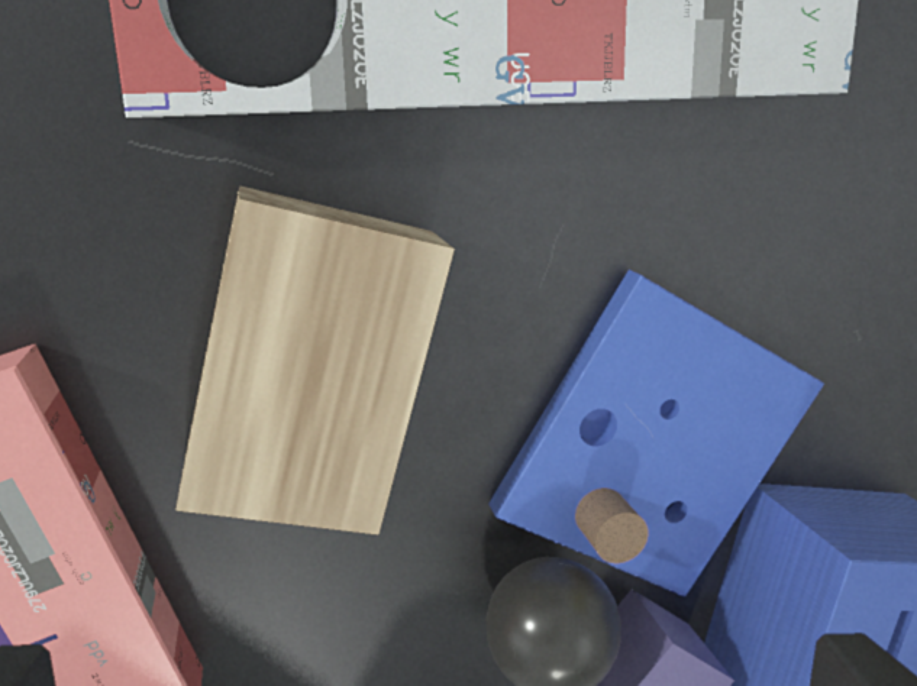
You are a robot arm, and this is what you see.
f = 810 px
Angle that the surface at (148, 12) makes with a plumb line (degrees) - 90 deg
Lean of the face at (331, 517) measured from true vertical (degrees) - 90 deg
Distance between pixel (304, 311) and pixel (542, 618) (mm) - 116 mm
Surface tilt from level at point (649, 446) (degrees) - 0 deg
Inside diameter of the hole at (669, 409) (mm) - 7 mm
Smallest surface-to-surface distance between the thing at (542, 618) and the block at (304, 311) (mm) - 50 mm
